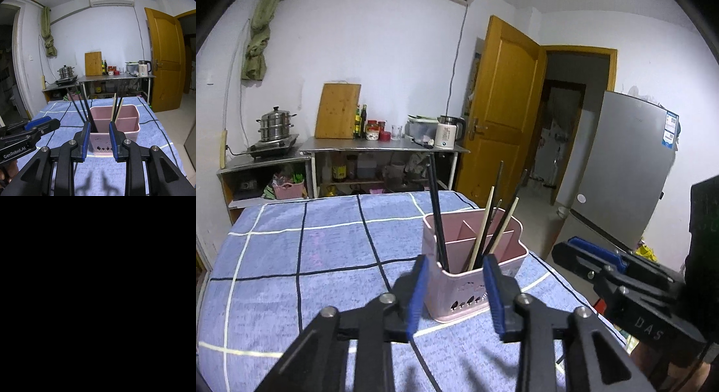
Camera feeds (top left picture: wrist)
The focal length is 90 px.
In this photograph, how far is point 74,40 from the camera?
1.486 metres

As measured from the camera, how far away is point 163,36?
0.981 m

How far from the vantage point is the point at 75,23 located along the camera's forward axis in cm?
133.9

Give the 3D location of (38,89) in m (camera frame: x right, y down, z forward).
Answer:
(-0.969, -0.143, 1.297)

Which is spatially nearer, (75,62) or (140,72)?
(140,72)

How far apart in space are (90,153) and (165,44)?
1.758 m

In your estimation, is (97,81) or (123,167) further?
(97,81)

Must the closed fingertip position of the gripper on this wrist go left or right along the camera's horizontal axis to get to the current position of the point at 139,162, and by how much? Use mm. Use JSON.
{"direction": "right", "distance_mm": 29}

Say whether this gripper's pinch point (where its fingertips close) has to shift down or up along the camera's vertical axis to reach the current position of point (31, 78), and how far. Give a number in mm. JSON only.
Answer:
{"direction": "up", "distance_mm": 343}

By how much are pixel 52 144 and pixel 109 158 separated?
24.5 cm

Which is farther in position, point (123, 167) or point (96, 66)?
point (96, 66)

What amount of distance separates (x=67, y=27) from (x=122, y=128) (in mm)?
1976

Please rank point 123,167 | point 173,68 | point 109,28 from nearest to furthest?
point 123,167 → point 173,68 → point 109,28

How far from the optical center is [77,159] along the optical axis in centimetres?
6.0

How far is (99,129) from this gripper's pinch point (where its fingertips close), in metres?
0.162

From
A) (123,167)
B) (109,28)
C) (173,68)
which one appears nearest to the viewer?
(123,167)

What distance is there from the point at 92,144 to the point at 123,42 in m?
1.721

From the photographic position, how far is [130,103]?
56.8 cm

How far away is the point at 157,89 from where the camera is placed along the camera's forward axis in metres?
1.350

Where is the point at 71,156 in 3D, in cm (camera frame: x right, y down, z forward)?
(-2.1, 4.5, 6.0)

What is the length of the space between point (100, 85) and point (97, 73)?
22.2cm

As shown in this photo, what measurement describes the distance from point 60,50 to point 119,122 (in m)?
1.847

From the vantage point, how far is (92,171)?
215 millimetres

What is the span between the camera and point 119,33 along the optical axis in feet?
4.496

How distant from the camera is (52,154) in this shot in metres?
0.059

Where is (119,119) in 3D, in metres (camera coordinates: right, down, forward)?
(0.063, 0.062, 0.261)

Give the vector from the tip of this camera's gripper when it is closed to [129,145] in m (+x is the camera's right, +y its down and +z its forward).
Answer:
(0.026, 0.001, -0.057)
